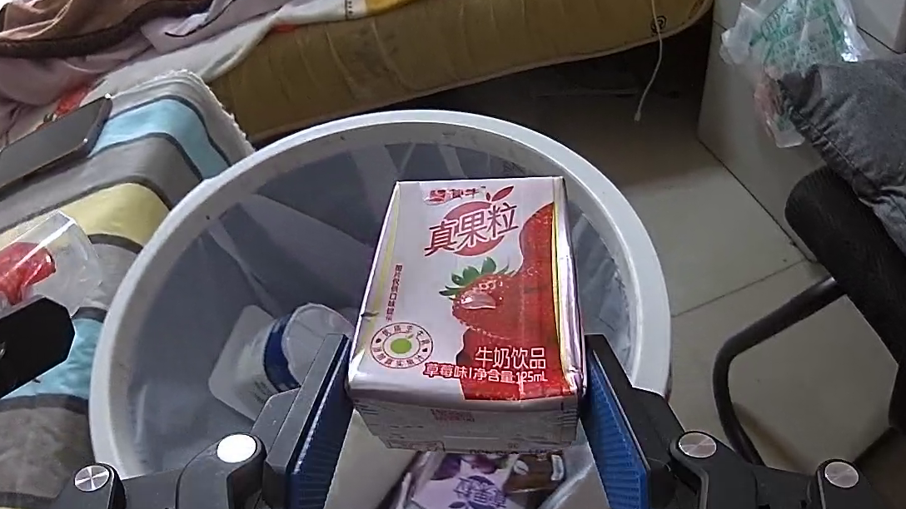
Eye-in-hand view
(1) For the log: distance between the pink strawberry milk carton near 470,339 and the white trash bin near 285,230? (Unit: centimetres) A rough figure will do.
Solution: approx. 20 centimetres
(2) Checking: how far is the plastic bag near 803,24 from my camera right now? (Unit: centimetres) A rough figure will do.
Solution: approx. 52 centimetres
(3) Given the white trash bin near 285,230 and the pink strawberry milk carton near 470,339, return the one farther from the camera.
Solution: the white trash bin
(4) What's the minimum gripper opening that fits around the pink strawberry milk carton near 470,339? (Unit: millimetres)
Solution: approx. 50 millimetres
